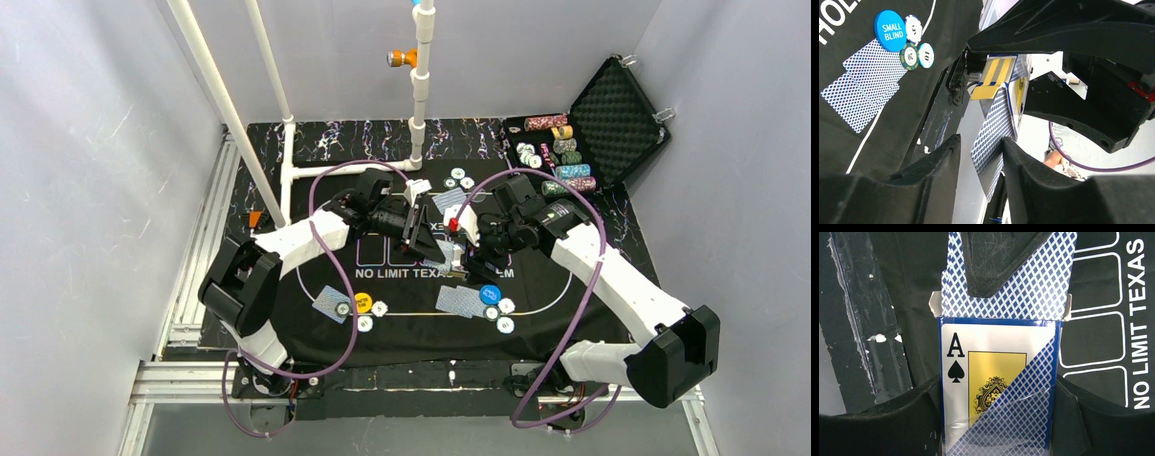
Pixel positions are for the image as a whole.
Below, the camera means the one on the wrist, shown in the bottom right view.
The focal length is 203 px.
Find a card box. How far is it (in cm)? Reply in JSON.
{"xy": [989, 372], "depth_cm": 10.9}
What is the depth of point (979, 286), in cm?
10.1
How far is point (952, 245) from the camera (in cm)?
9.9
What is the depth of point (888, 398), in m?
0.320
